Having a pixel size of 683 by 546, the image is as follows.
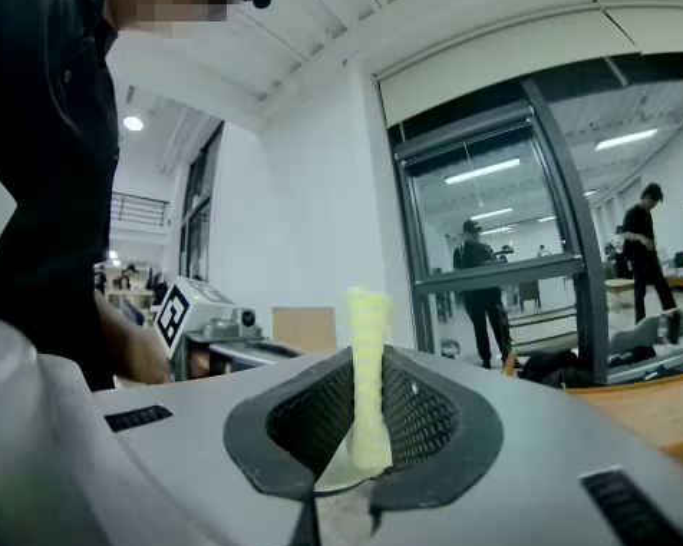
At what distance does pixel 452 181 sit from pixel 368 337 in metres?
1.332

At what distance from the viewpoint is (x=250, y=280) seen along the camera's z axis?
6.060 feet

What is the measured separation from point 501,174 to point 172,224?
266.15 inches

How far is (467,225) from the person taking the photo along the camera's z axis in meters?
1.089

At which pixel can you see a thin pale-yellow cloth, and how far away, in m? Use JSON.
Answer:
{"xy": [366, 358], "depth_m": 0.103}

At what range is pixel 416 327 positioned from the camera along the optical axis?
1.165 meters

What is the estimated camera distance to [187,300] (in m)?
0.204

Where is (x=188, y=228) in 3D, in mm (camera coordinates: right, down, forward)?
(-3570, -932, 4523)

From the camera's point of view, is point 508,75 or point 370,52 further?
point 370,52

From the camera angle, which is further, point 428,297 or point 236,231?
point 236,231

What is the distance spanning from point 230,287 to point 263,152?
135.5cm

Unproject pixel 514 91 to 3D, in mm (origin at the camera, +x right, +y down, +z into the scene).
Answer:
(943, -996, 722)

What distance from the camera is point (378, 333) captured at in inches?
4.17

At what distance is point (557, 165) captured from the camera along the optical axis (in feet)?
2.118

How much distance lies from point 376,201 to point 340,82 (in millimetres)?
995

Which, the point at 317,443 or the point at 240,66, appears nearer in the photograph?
the point at 317,443

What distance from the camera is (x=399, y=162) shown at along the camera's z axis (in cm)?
120.3

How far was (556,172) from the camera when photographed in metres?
0.661
